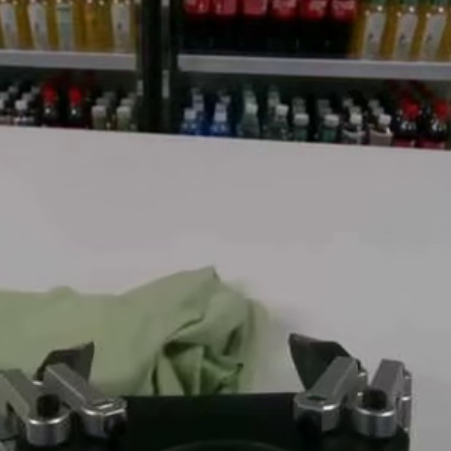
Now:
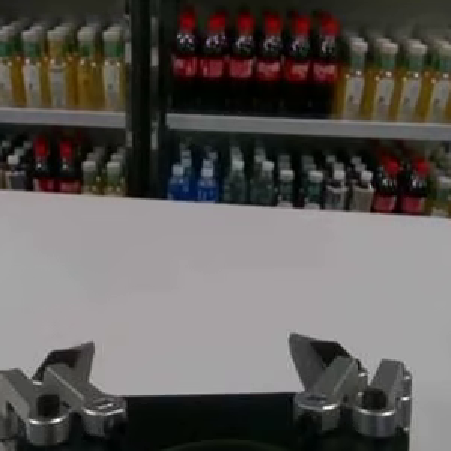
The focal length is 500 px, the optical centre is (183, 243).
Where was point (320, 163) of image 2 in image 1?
[337, 106]
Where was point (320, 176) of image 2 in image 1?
[336, 120]
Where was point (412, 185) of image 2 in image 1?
[432, 129]
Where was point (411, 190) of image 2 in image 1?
[430, 133]
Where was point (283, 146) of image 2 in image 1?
[298, 89]
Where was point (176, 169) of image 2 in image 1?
[188, 113]
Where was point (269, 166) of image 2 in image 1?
[284, 109]
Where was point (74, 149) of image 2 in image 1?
[83, 94]
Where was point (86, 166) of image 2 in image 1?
[95, 111]
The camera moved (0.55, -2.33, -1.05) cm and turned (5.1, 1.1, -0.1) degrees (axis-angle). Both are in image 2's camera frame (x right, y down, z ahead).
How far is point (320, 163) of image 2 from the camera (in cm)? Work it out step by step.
In image 1: (337, 106)
Lens distortion: small
Corrected for the turn = (337, 106) rotated by (-5.1, -1.1, 0.1) degrees = (324, 154)
Disparity in y = 154 - 163 = -9 px, too small to triangulate
Depth ≈ 147.4 cm
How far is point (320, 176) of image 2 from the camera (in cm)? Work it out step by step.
In image 1: (336, 120)
Lens distortion: small
Corrected for the turn = (336, 120) rotated by (-5.1, -1.1, 0.1) degrees = (323, 167)
Disparity in y = 167 - 176 = -9 px, too small to triangulate
Depth ≈ 135.7 cm
